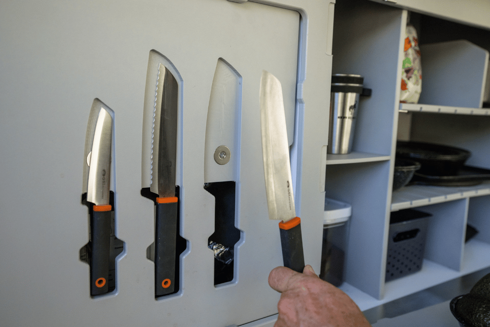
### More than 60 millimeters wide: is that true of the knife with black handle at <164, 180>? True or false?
False

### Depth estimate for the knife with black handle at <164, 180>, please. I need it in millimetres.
Roughly 644 millimeters

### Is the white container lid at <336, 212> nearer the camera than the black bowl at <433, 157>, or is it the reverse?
The white container lid

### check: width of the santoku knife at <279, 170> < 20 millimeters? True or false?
False

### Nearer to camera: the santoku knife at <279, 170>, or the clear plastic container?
The santoku knife

